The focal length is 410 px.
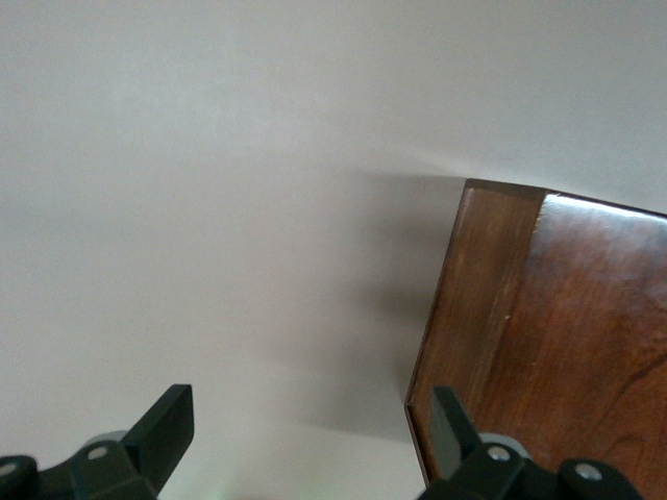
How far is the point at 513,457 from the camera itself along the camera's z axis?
0.12 meters

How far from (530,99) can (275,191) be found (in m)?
0.35

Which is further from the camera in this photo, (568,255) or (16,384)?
(16,384)

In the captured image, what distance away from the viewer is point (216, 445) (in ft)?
2.05

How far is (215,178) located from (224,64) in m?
0.14

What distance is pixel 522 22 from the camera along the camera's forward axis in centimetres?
49.5

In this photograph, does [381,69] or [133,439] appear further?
[381,69]

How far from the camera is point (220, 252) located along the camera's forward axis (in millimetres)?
558

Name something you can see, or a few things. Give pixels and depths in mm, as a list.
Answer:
- box (552, 343): 358 mm

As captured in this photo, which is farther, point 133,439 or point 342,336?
point 342,336

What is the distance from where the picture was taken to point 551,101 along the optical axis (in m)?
0.51

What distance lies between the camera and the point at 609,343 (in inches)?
14.08

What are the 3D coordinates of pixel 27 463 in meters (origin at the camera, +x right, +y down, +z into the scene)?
(-0.081, 0.054, 0.105)

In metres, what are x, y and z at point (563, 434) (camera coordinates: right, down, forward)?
(0.214, 0.171, 0.378)

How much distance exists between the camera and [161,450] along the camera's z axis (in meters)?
0.13

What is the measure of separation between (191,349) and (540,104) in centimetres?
58.4

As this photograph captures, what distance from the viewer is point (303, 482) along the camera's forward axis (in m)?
0.64

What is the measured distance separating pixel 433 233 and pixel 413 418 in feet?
0.85
